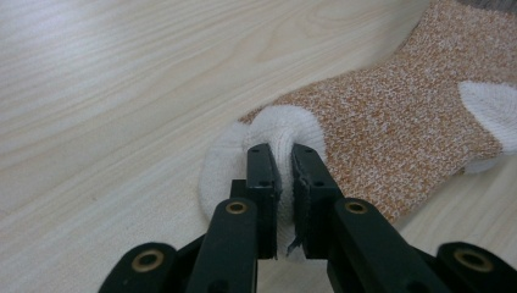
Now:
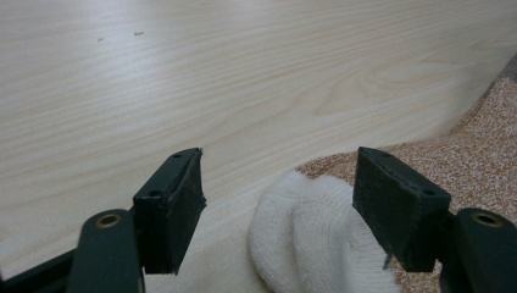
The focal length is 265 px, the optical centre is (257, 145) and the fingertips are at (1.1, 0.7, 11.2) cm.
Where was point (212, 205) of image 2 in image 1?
[159, 165]
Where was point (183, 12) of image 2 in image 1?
out of view
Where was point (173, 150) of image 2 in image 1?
[110, 116]
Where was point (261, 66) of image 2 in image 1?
[195, 14]
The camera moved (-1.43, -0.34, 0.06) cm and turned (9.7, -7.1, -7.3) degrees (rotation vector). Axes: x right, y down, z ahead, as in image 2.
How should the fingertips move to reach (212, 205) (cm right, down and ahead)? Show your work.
Same point in image 1: (159, 165)
Lens distortion: small
With the camera's turn undone = (159, 165) rotated by (-9.7, 7.1, 7.3) degrees = (189, 199)
Parallax in x = 189 - 212 = -23 px
Pixels from centre = 189 - 257 = -68 px
Depth = (focal length · move right - pixels from centre · move ahead) / parallax = (265 · (-1.43) - (-68) · 0.06) / (-23) = (-378.95 - (-4.08)) / (-23) = -374.87 / (-23) = 16.3 cm
Right of the camera = (x - centre x) · depth / focal length = (212 - 257) · 16.3 / 265 = -2.8 cm
Down from the camera = (y - centre y) · depth / focal length = (205 - 145) · 16.3 / 265 = 3.7 cm
From the fingertips = (right, down, depth) - fingertips = (-2.8, 3.7, 16.3) - (1.1, 0.7, 11.2) = (-3.9, 3.0, 5.1) cm
Between the fingers? no
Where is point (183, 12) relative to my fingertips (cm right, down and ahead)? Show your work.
Same point in image 1: out of view, so can't triangulate
Depth by eye ≈ 27.5 cm
Right of the camera = (x - centre x) · depth / focal length = (183 - 257) · 27.5 / 265 = -7.7 cm
Down from the camera = (y - centre y) · depth / focal length = (12 - 145) · 27.5 / 265 = -13.8 cm
From the fingertips = (right, down, depth) - fingertips = (-7.7, -13.8, 27.5) - (1.1, 0.7, 11.2) = (-8.8, -14.5, 16.3) cm
Between the fingers? no
